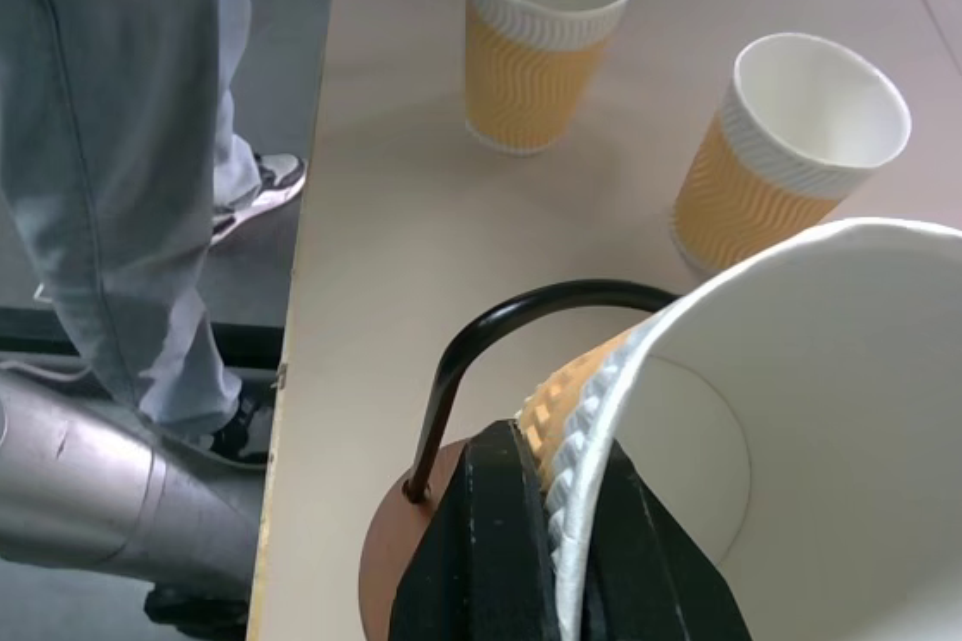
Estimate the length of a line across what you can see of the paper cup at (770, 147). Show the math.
Real size ≈ 6.5 cm
Edges: (725, 93), (826, 214)
Size in pixels = √((826 - 725)² + (214 - 93)²) = 158 px
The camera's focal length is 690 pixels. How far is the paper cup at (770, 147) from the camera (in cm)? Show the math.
Distance from the camera = focal length · real size / size in pixels = 690 · 6.5 / 158 = 28.4 cm
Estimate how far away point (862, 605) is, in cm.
12.2
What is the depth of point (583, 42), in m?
0.291
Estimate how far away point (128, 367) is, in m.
0.786
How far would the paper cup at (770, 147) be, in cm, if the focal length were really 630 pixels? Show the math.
Distance from the camera = focal length · real size / size in pixels = 630 · 6.5 / 158 = 25.9 cm
